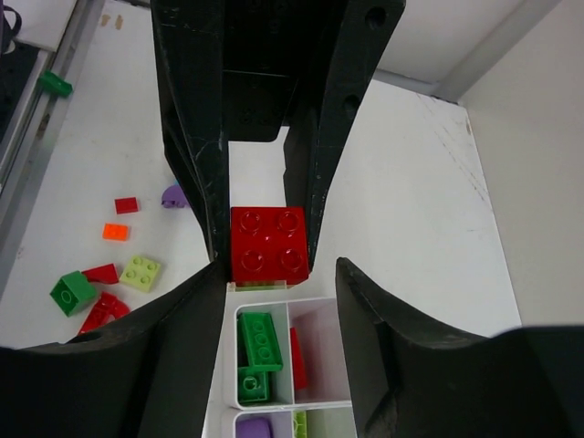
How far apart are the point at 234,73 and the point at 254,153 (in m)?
0.37

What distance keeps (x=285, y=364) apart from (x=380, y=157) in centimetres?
39.1

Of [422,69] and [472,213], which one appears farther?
[422,69]

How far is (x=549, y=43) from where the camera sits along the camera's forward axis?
0.58 m

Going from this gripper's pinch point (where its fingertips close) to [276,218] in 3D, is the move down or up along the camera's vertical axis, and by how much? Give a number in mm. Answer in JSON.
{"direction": "up", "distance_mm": 20}

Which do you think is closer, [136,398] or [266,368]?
[136,398]

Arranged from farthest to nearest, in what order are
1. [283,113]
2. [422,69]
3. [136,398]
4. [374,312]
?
[422,69] > [283,113] > [374,312] > [136,398]

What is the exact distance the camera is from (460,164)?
67.0 centimetres

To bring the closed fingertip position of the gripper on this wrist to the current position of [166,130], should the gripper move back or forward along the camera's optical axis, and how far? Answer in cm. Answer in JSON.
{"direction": "forward", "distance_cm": 2.4}

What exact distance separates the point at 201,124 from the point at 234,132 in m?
0.06

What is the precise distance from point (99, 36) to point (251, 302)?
1.435 feet

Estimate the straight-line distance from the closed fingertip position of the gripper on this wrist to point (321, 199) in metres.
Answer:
0.04

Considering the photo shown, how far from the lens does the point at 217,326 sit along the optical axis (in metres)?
0.13

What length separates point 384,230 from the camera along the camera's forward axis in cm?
54.9

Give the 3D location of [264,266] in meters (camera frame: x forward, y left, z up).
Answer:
(0.148, 0.012, -0.019)

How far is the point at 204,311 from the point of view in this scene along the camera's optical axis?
0.361 feet

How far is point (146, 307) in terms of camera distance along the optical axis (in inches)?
3.75

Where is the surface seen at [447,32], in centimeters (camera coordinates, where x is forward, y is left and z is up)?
(71.2, -30.7, 37.7)

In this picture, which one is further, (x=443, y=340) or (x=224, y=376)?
(x=224, y=376)

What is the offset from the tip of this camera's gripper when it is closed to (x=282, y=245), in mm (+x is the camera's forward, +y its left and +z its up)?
(3, 0, 9)

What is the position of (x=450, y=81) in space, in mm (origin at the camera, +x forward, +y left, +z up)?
(832, -364, 325)

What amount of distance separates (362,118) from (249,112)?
493 mm

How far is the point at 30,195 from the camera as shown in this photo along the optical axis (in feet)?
1.32

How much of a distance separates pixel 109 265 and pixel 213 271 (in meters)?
0.31

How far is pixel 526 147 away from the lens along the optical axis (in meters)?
0.59

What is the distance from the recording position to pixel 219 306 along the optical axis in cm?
13.0

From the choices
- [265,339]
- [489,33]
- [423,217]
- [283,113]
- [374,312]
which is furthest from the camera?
[489,33]
